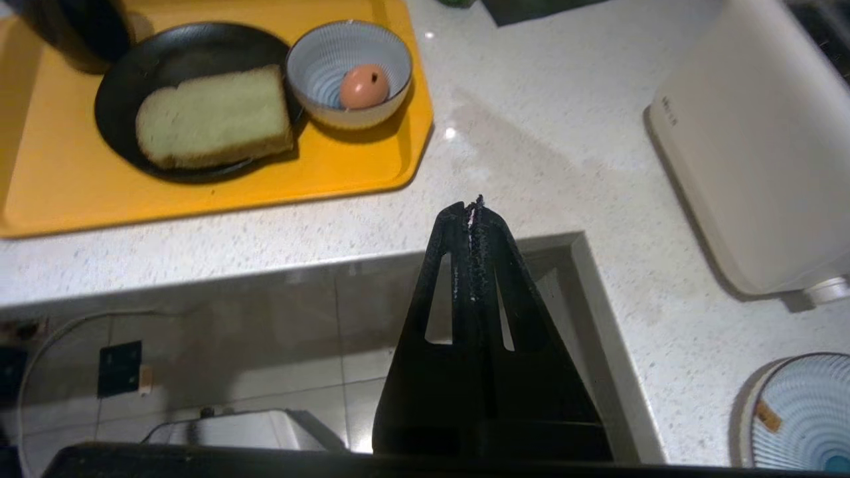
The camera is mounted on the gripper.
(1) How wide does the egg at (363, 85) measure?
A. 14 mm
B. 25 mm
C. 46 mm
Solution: C.
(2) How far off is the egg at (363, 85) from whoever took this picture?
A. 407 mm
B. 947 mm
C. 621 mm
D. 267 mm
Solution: A.
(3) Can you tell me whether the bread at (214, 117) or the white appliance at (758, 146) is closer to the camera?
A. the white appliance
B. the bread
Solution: A.
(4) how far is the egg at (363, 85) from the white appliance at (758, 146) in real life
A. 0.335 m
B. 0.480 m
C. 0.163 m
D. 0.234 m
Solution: A.
